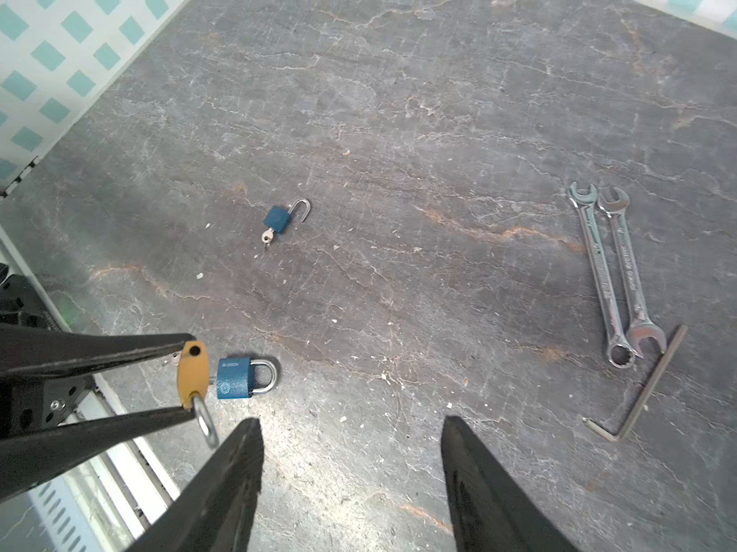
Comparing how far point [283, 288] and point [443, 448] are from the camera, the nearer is point [443, 448].
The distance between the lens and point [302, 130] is 0.38 m.
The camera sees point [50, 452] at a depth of 0.10 m.
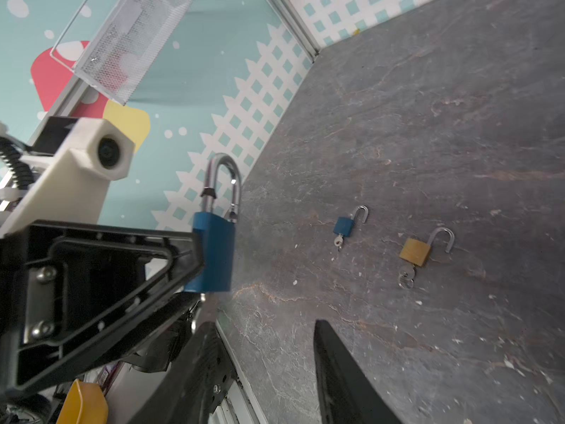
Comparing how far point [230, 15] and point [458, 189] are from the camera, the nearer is point [458, 189].
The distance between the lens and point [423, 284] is 0.27 m.
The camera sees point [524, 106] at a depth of 0.28 m.
